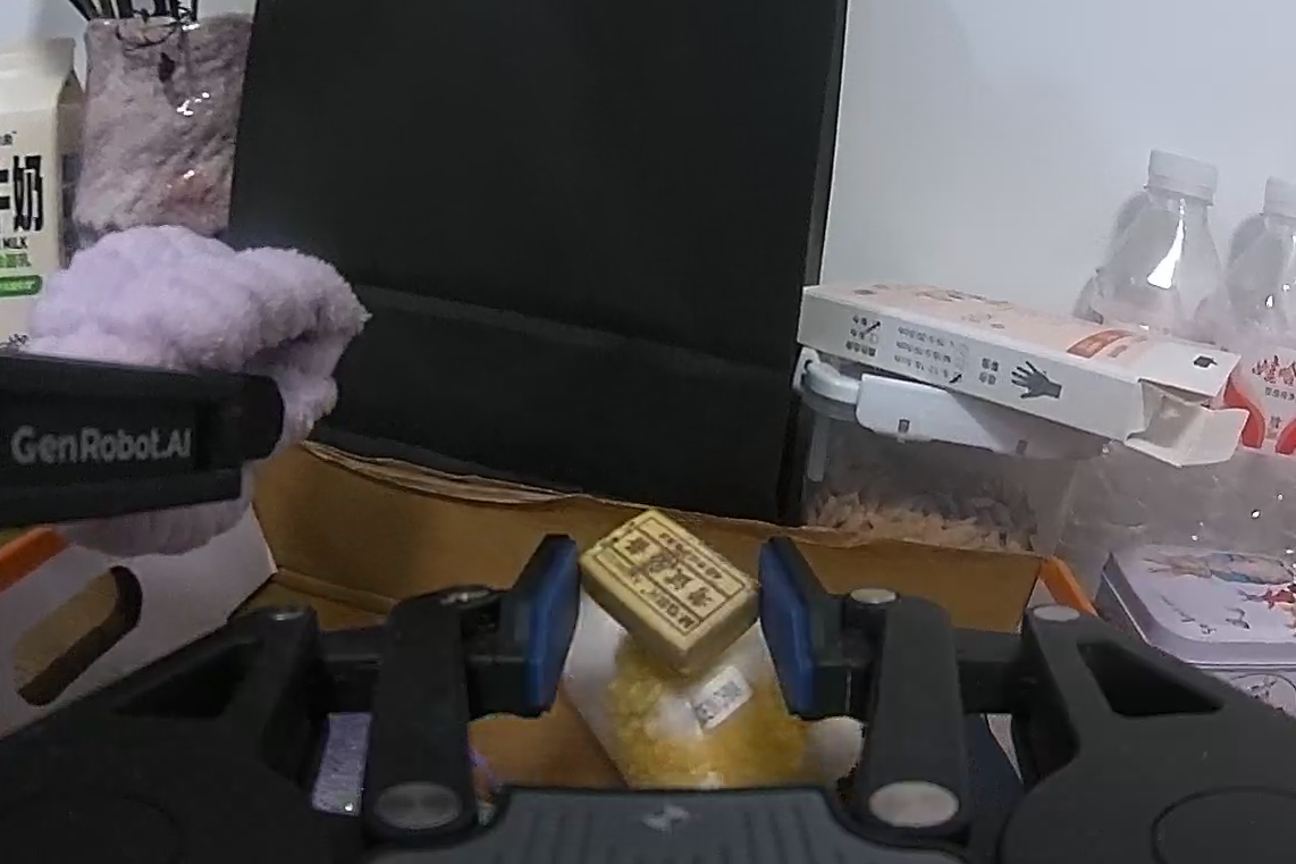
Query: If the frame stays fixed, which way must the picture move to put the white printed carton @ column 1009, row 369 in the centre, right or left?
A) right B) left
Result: B
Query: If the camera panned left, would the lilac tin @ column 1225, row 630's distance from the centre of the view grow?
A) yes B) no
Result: A
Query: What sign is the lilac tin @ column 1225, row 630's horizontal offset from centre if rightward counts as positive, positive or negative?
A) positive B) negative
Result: A
